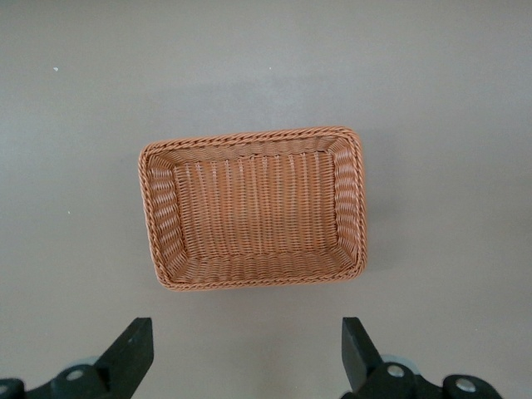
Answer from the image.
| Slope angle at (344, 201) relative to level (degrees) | 64° |
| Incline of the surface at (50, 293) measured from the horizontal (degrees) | 0° |
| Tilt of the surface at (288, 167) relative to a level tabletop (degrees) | 1° |
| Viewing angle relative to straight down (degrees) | 9° |
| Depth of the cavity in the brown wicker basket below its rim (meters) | 0.057 m |
